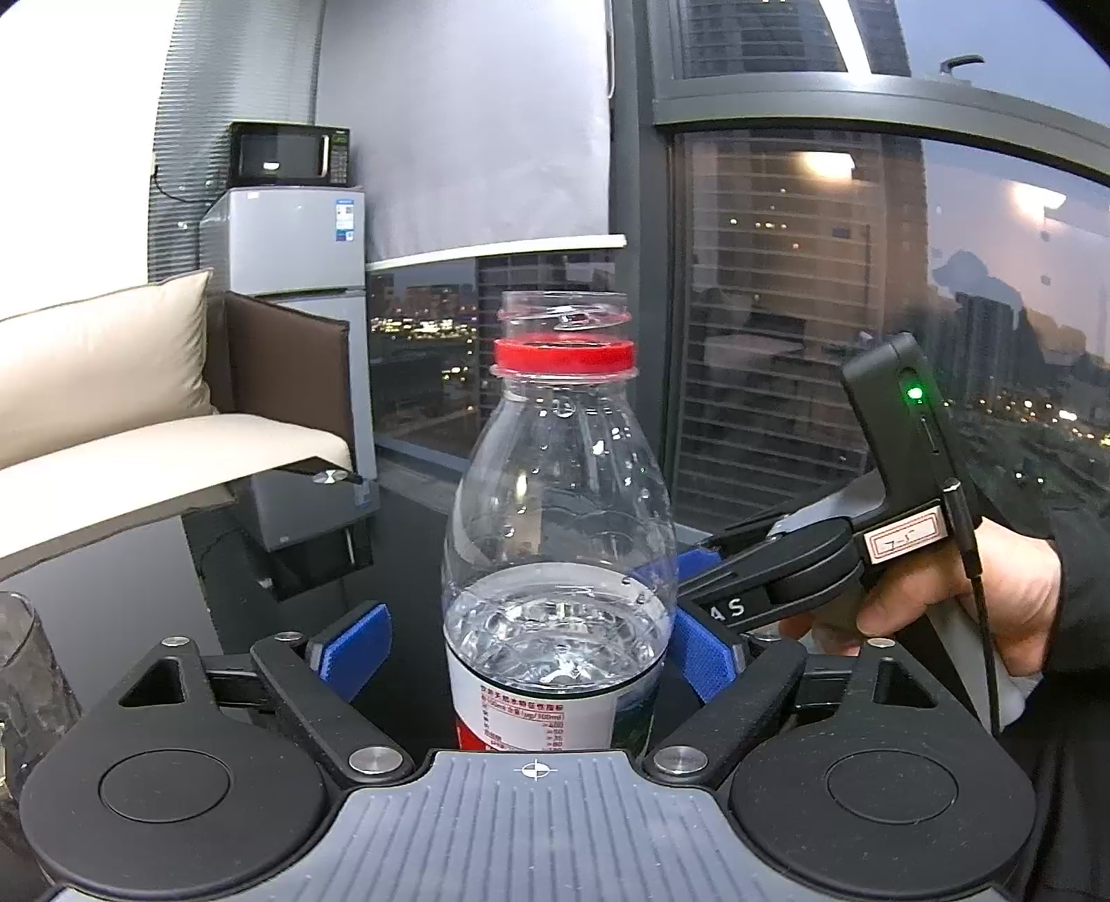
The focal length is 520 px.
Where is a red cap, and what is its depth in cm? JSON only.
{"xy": [541, 352], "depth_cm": 11.3}
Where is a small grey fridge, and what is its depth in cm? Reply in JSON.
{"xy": [283, 245], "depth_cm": 136.4}
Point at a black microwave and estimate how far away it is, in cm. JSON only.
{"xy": [268, 151], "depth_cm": 131.8}
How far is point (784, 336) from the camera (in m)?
1.07
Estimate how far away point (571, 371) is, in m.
0.11
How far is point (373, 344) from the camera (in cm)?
183.5
